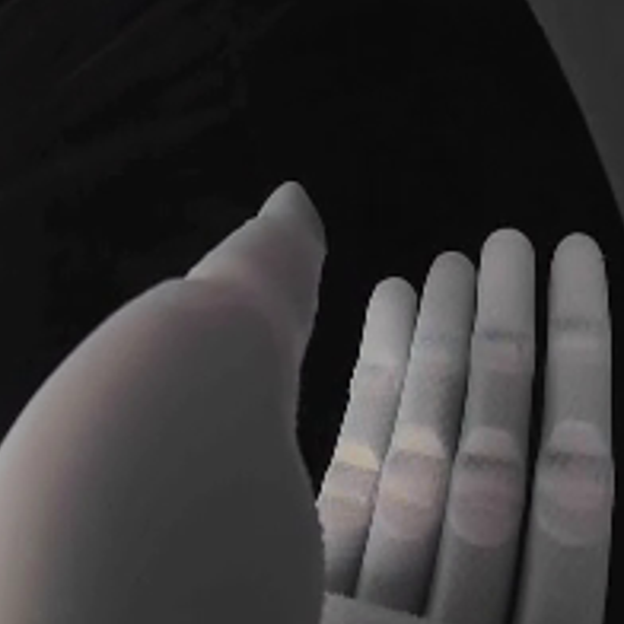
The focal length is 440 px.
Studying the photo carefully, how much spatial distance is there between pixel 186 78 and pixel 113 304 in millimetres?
373

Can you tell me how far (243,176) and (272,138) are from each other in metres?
0.069

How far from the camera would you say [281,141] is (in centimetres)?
68.3

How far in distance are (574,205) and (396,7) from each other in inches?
15.00

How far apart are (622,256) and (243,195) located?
56.8cm

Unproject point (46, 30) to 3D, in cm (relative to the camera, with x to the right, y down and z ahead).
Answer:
(-69.0, -63.8, 94.4)

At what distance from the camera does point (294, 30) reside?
2.345 ft

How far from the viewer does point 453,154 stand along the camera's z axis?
0.604 m

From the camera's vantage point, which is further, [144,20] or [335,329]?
[144,20]

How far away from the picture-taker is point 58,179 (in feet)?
2.726

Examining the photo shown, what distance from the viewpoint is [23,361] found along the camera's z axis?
78.1 cm

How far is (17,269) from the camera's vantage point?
83.1cm

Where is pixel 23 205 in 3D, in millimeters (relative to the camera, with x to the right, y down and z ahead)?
(-663, -220, 856)

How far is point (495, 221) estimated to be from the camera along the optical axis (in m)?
0.571

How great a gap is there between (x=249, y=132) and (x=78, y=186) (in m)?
0.397

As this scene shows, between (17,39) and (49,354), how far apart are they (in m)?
0.812

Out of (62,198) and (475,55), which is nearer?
(475,55)

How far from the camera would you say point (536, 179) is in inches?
22.25

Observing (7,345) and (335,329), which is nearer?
(335,329)

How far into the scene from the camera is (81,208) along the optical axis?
79.5 centimetres

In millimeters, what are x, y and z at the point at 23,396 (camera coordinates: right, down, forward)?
(-603, 129, 762)
